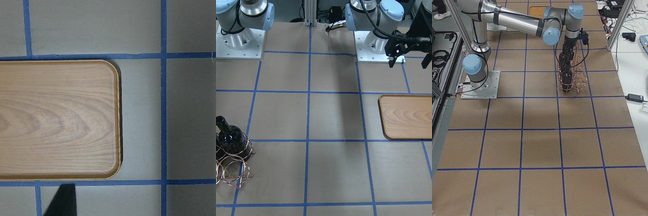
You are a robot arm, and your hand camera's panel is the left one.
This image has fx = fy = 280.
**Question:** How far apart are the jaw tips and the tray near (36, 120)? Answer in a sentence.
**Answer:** The gap is 0.42 m.

